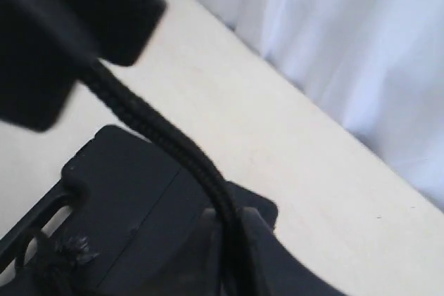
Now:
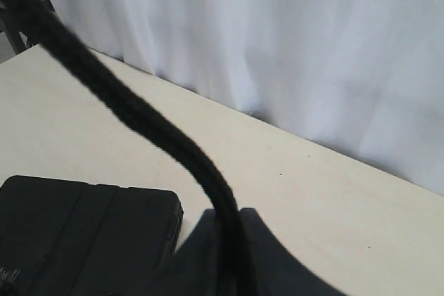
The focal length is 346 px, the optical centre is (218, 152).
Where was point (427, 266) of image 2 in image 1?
out of view
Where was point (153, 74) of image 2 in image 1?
[262, 55]
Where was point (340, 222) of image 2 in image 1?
out of view
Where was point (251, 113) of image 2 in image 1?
[357, 135]
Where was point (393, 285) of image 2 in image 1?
out of view
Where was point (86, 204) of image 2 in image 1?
[182, 184]
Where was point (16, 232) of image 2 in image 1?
[106, 190]
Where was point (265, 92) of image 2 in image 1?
[387, 121]
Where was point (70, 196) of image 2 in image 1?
[167, 169]
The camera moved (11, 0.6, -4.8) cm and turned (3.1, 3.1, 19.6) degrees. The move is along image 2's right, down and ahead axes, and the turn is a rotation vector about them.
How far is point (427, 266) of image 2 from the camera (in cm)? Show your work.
In image 1: out of view, so can't triangulate
Estimated depth ≈ 40.2 cm
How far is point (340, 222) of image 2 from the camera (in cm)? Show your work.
In image 1: out of view, so can't triangulate
Estimated depth ≈ 44.3 cm
